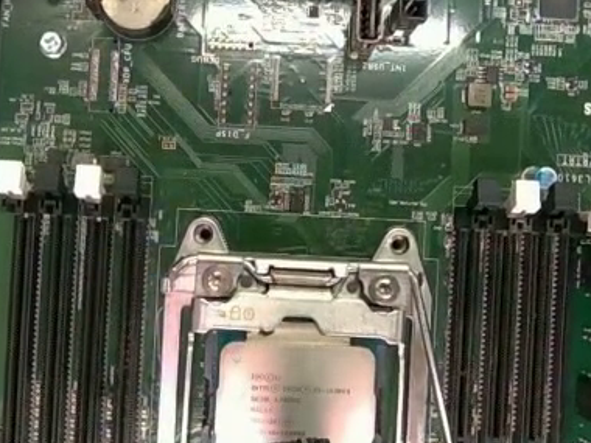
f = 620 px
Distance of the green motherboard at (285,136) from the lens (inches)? 7.0 inches
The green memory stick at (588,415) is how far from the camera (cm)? 16.3 centimeters
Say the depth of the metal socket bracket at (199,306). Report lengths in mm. 168 millimeters
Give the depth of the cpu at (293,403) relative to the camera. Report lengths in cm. 16.8 centimeters
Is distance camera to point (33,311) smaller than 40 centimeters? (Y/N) Y
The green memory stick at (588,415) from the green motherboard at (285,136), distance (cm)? 11.0 centimeters
